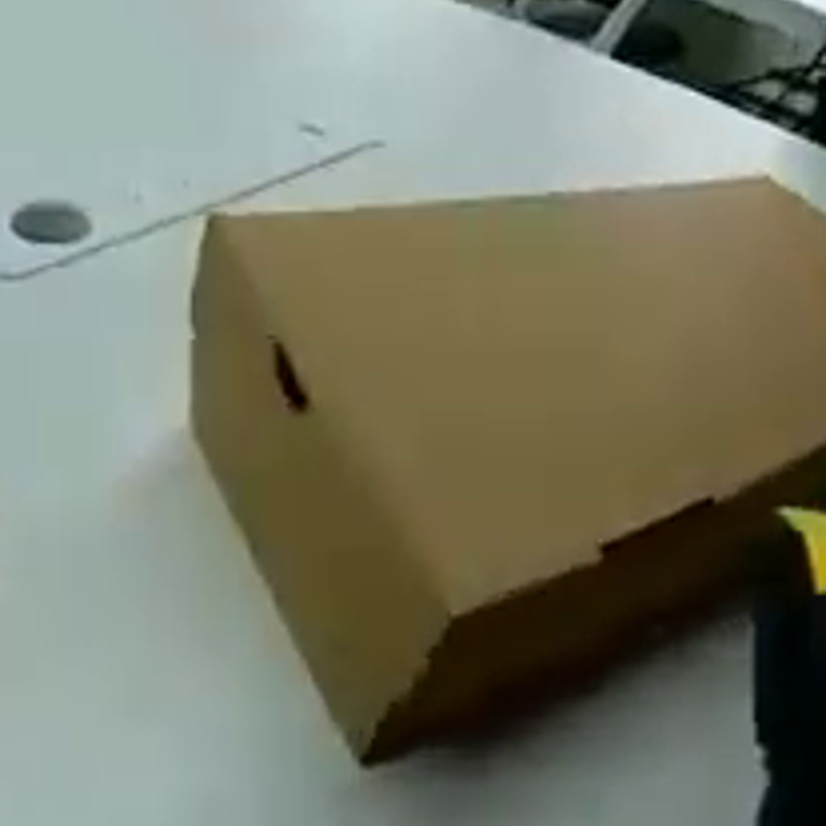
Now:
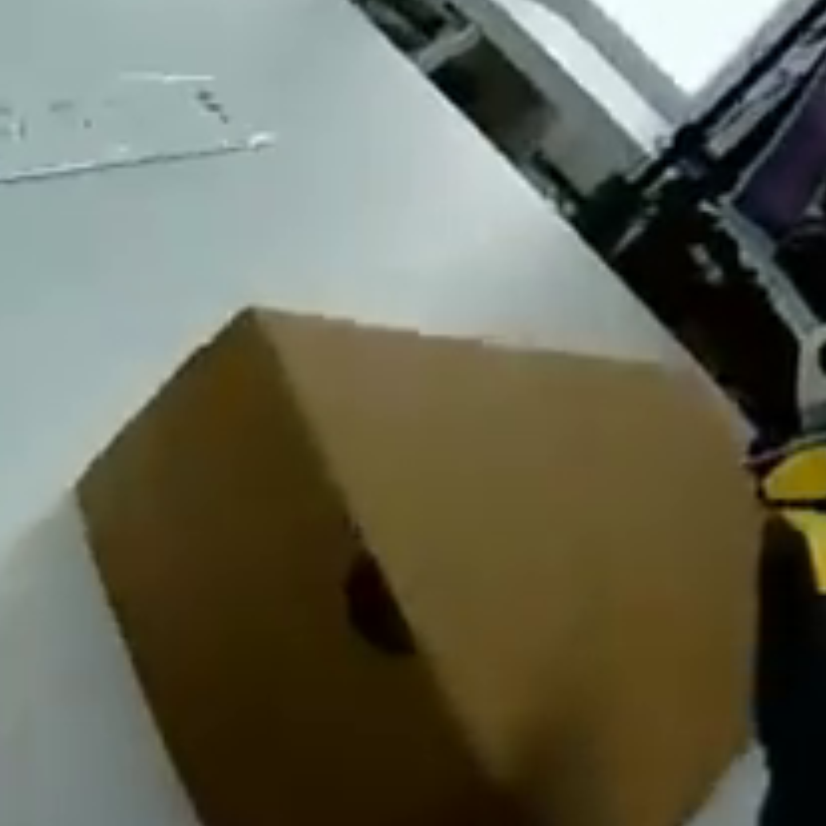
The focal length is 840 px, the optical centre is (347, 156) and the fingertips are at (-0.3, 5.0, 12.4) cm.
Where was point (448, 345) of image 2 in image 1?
[434, 209]
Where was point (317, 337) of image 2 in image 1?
[284, 220]
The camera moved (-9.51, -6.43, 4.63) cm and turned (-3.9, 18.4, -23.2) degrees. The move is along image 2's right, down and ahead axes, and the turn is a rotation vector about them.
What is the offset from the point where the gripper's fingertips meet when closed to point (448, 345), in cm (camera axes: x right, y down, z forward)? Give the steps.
In image 1: (434, 209)
Lens distortion: small
Corrected for the turn = (434, 209) rotated by (3.9, -18.4, 23.2) degrees = (151, 129)
Disparity in x = 151 − 448 = -297 px
Pixels from centre = 151 − 347 = -196 px
Depth = (focal length × move right − pixels from centre × move ahead) ÷ disparity = (840 × (-9.51) − (-196) × 4.63) ÷ (-297) = (-7988.4 − (-907.48)) ÷ (-297) = -7080.92 ÷ (-297) = 23.8 cm
Right of the camera = (x − centre x) × depth ÷ focal length = (448 − 347) × 23.8 ÷ 840 = 2.9 cm
Down from the camera = (y − centre y) × depth ÷ focal length = (345 − 156) × 23.8 ÷ 840 = 5.4 cm
Offset = (right, down, depth) − fingertips = (2.9, 5.4, 23.8) − (-0.3, 5.0, 12.4) = (3.2, 0.4, 11.4) cm
If I closed now, would that point be between the fingertips? no
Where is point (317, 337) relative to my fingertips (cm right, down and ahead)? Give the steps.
In image 1: (284, 220)
Lens distortion: small
Corrected for the turn = (284, 220) rotated by (3.9, -18.4, 23.2) degrees = (-7, 77)
Disparity in x = -7 − 317 = -324 px
Pixels from centre = -7 − 347 = -354 px
Depth = (focal length × move right − pixels from centre × move ahead) ÷ disparity = (840 × (-9.51) − (-354) × 4.63) ÷ (-324) = (-7988.4 − (-1639.02)) ÷ (-324) = -6349.38 ÷ (-324) = 19.6 cm
Right of the camera = (x − centre x) × depth ÷ focal length = (317 − 347) × 19.6 ÷ 840 = -0.7 cm
Down from the camera = (y − centre y) × depth ÷ focal length = (337 − 156) × 19.6 ÷ 840 = 4.2 cm
Offset = (right, down, depth) − fingertips = (-0.7, 4.2, 19.6) − (-0.3, 5.0, 12.4) = (-0.4, -0.8, 7.2) cm
If I closed now, would that point be between the fingertips? no
